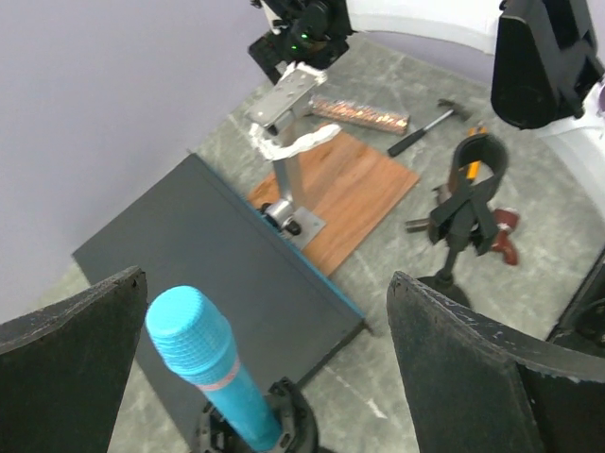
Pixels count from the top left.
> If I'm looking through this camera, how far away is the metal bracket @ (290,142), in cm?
The camera is 54.0 cm from the metal bracket @ (290,142).
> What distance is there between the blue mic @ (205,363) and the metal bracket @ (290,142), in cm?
Around 35.8 cm, point to point.
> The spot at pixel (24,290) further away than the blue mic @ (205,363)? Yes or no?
yes
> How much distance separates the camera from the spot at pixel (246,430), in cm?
The depth is 31.9 cm.
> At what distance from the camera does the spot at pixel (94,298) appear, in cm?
Maybe 10.6 cm.
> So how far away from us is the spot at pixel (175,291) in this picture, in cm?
24.2 cm, roughly.
